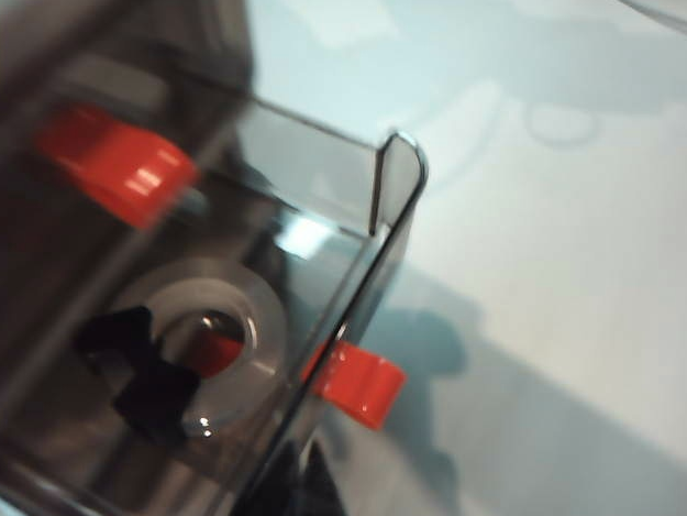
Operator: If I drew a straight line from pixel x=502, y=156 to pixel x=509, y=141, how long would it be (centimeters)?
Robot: 1.3 centimeters
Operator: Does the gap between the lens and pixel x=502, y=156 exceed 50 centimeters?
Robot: No
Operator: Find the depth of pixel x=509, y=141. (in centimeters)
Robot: 28.0 centimeters
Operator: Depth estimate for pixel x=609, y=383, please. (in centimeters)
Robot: 20.6 centimeters
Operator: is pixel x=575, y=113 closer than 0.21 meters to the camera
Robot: No
